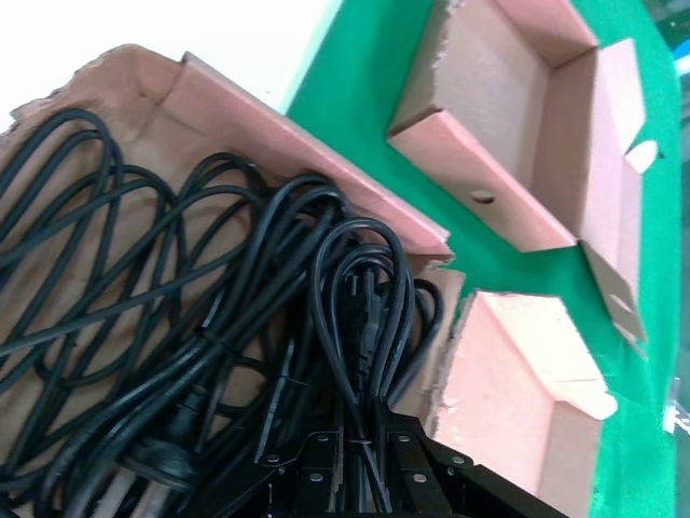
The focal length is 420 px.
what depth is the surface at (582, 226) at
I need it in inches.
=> approx. 13.7 inches
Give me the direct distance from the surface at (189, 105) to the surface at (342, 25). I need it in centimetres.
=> approx. 15.8 centimetres
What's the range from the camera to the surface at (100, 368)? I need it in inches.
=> approx. 7.4 inches
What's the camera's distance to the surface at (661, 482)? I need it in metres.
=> approx. 0.448 metres
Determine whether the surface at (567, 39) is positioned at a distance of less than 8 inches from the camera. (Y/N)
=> N
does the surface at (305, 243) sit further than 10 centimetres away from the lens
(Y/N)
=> Y
